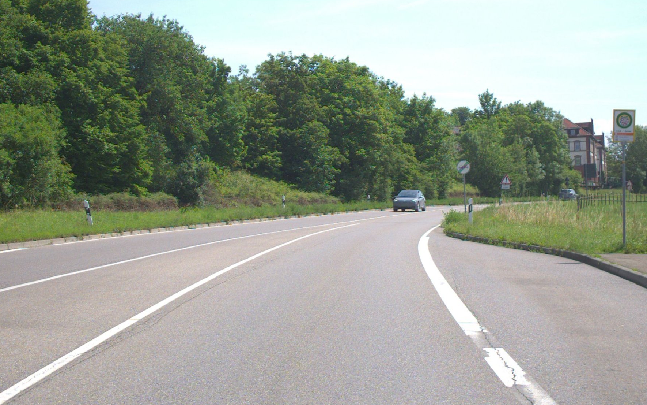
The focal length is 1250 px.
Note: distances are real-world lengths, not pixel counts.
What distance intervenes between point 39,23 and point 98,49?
3.02 m

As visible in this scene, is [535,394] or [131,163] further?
[131,163]

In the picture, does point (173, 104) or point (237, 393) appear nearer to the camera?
point (237, 393)

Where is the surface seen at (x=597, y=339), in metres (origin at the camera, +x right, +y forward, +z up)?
(2.80, 12.82, -1.39)

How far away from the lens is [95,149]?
59314mm

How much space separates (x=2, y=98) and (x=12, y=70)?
24.8 ft

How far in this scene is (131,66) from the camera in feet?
204

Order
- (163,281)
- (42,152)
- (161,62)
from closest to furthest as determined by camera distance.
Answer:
(163,281) → (42,152) → (161,62)

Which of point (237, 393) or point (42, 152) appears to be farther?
point (42, 152)

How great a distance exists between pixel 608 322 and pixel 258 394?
6.38 m

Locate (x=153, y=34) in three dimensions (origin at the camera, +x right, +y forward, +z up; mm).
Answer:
(-9152, 67260, 8930)

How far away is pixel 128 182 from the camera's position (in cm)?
6642

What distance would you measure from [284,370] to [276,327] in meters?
3.31

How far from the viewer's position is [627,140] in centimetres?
2648

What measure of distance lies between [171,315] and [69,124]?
3747 cm

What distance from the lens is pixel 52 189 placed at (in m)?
50.4

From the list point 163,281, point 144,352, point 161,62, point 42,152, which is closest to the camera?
point 144,352

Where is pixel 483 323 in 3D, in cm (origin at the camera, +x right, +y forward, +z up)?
(184, 1440, -138)

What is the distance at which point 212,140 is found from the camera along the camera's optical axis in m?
72.9

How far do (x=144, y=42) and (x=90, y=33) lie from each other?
11.8 meters

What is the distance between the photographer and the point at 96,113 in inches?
2402

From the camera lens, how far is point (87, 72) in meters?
58.9

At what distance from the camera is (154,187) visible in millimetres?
66500
